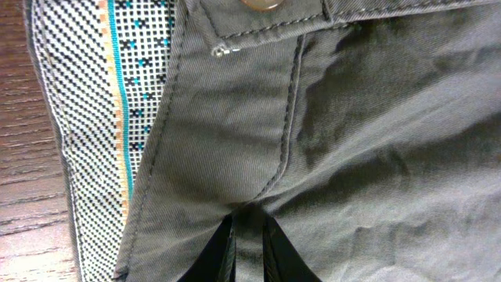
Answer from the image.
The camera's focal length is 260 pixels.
how far is the grey trousers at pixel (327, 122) in front of gripper along the direction its pointing
(in centimetres)
Looks like 1.4 centimetres.
sideways and vertical correction to aim the gripper at the grey trousers? (in centimetres)
The offset is 2.8 centimetres right and 3.8 centimetres up.
